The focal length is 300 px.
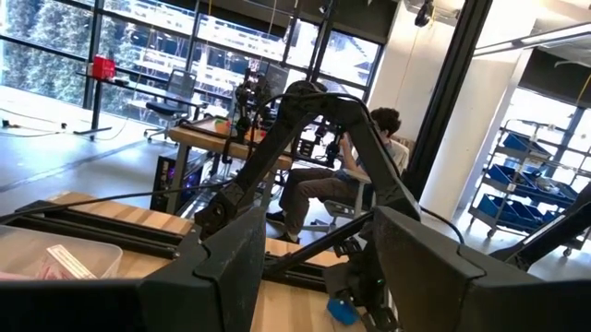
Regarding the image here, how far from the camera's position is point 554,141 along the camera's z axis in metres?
4.181

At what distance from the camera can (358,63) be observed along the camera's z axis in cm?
453.0

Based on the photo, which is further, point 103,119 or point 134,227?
point 103,119

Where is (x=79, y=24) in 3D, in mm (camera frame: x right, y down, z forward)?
(-3114, -2072, 4235)

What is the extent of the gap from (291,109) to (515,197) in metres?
4.719

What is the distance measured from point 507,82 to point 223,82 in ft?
12.518

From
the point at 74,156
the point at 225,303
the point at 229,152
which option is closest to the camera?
the point at 225,303

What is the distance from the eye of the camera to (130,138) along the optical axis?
14.355 feet

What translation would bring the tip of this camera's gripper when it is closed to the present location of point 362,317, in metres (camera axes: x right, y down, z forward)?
(0.101, 0.235, 0.398)

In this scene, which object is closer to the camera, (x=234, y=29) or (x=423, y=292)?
(x=423, y=292)

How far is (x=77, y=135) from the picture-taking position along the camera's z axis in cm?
383.7

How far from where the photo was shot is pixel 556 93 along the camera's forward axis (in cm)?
417.8

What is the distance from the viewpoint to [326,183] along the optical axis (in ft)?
7.317

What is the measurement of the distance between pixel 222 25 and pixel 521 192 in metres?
4.838

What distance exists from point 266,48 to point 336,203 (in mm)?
3055

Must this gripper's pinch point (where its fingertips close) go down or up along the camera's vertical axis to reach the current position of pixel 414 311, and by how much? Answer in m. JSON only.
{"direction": "down", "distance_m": 0.019}

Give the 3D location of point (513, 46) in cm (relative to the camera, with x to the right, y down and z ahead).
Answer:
(239.4, -135.4, 326.8)

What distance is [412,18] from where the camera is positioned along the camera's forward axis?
4213mm

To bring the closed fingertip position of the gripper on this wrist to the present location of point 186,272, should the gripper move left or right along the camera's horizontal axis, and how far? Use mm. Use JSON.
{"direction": "left", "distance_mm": 33}

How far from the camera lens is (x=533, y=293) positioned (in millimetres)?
44

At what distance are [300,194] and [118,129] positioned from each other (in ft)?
12.002

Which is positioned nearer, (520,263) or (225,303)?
(225,303)

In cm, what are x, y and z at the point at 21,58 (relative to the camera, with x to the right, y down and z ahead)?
(-398.4, -159.8, 428.4)

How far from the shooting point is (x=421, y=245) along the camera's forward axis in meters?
0.074

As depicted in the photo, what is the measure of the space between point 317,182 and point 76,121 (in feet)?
12.812

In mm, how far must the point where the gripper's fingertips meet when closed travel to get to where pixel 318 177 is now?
2258

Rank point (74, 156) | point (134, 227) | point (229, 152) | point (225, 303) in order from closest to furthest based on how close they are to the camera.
point (225, 303) < point (134, 227) < point (229, 152) < point (74, 156)
